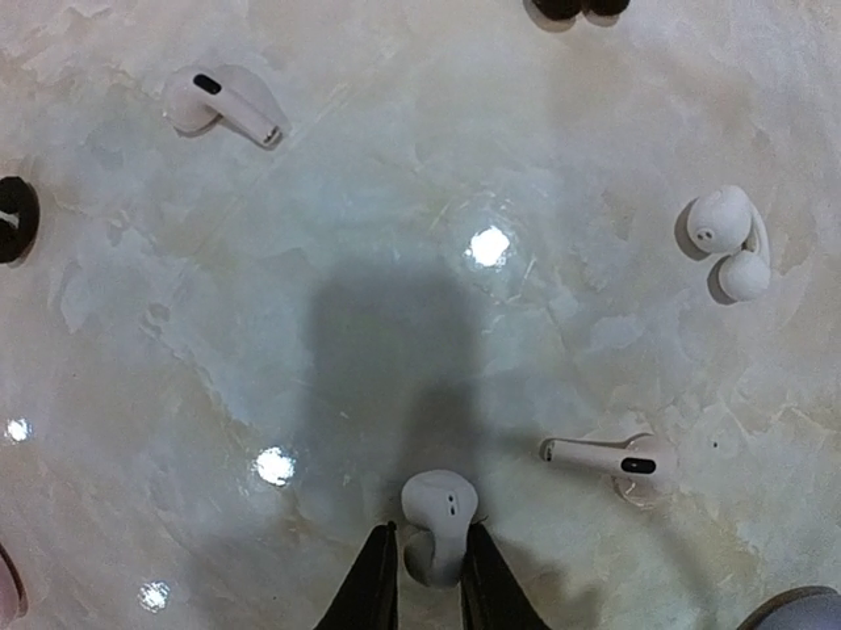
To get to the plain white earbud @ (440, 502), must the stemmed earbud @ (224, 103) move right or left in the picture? Right.
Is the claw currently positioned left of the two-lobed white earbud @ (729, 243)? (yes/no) Yes.
